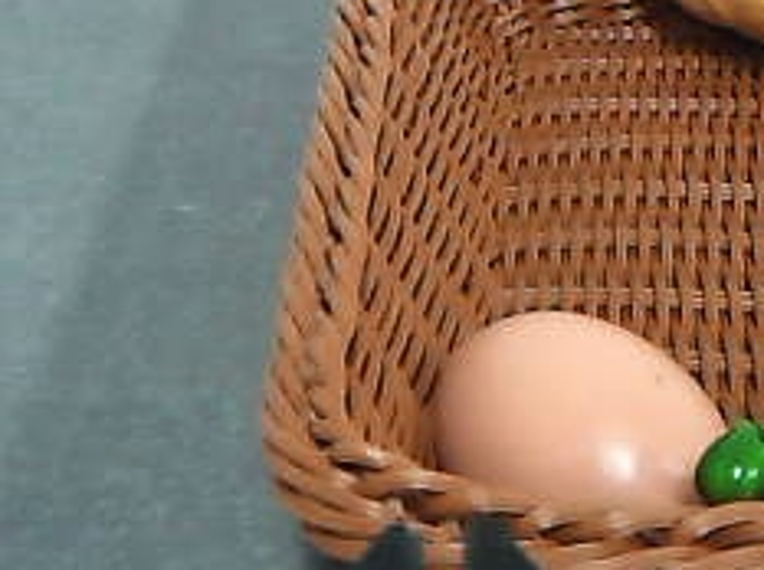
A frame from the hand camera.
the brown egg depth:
0.240 m
